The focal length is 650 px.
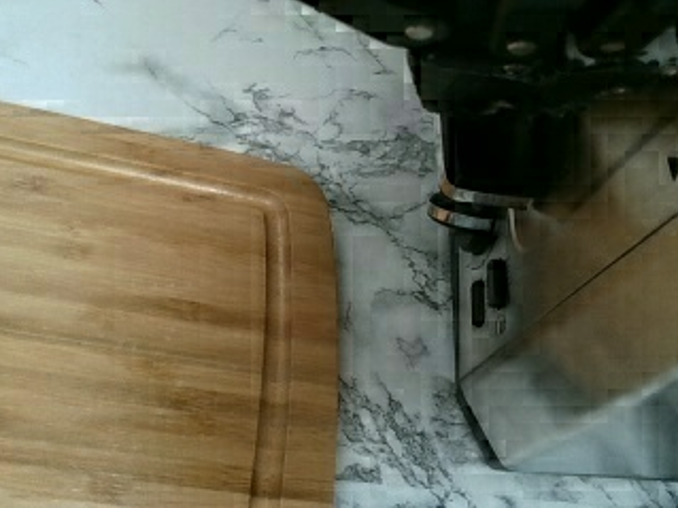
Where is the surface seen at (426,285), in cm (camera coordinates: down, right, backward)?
(1.3, 3.6, -27.0)

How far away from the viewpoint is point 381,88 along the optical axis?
31.7cm

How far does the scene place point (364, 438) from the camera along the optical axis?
23.6cm

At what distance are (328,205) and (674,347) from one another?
5.83 inches

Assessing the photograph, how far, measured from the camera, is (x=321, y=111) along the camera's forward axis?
11.89 inches

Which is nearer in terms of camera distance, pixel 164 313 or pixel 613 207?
pixel 613 207

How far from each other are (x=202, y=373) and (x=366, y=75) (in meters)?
0.172

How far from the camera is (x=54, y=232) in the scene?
0.752 feet

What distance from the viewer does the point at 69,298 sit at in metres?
0.220

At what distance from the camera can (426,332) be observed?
26.0 cm

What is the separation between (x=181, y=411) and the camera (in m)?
0.210

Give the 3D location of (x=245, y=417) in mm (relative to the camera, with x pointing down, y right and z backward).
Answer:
(53, -30, -213)

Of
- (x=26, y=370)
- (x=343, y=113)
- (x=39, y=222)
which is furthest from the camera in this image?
(x=343, y=113)

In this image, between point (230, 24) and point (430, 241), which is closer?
point (430, 241)

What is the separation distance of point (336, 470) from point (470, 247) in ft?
0.296

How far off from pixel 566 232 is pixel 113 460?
14.6cm

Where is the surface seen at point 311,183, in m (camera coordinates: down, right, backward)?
(-0.028, -0.011, -0.259)

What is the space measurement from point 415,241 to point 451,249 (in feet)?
0.082

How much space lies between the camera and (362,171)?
0.954 feet

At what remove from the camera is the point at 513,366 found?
191 millimetres

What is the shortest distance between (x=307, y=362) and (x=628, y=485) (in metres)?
0.132

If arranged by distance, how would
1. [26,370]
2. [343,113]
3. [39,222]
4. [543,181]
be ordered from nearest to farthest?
[543,181] → [26,370] → [39,222] → [343,113]

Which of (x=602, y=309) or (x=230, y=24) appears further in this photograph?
(x=230, y=24)
